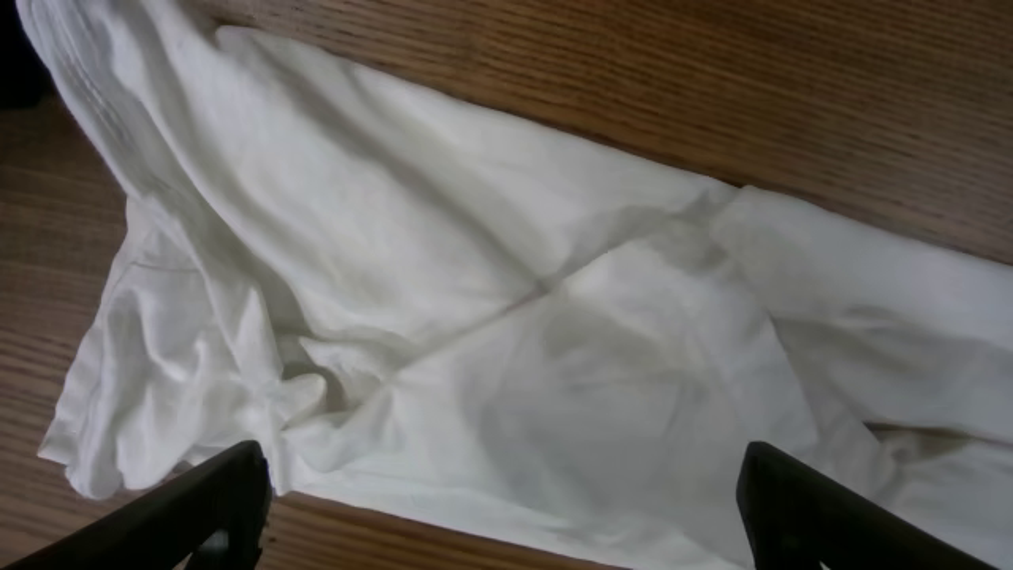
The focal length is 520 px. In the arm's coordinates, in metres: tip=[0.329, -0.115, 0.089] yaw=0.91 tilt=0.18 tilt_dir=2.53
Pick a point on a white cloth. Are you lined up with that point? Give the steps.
White cloth: at (500, 319)
Where the gripper would land: (507, 306)
Gap right in the image ≈ -0.002 m
Gap up in the image ≈ -0.004 m
Image right, in the arm's axes = (cos(yaw), sin(yaw)) = (cos(0.91), sin(0.91)) = (0.614, 0.790)
Image up, in the arm's axes = (-sin(yaw), cos(yaw)) = (-0.790, 0.614)
Move = gap right × image right + gap up × image up = -0.002 × (0.614, 0.790) + (-0.004) × (-0.790, 0.614) = (0.002, -0.004) m
Goal = tip + move = (0.329, -0.115) + (0.002, -0.004) = (0.331, -0.119) m
Length of the move = √(0.002² + (-0.004)²) = 0.004 m
Lined up (within 0.02 m)? 0.004 < 0.02, so yes
